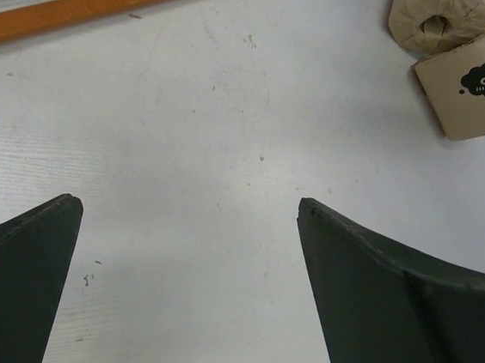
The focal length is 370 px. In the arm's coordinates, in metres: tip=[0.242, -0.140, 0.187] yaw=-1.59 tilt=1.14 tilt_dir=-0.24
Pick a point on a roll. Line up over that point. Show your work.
Roll: at (441, 11)
Going straight down, the gripper lands at: (101, 221)
Offset right in the image ≈ 0.361 m
Offset up in the image ≈ 0.251 m
Image right, in the arm's axes = (cos(yaw), sin(yaw)) = (cos(-1.59), sin(-1.59)) = (-0.019, -1.000)
Image up, in the arm's axes = (-sin(yaw), cos(yaw)) = (1.000, -0.019)
Move = offset right × image right + offset up × image up = 0.361 × (-0.019, -1.000) + 0.251 × (1.000, -0.019) = (0.244, -0.366) m
Goal = tip + move = (0.242, -0.140) + (0.244, -0.366) = (0.486, -0.506) m
Length of the move = √(0.244² + (-0.366)²) = 0.440 m
Lined up to begin with (within 0.02 m)? 0.440 ≥ 0.02, so no
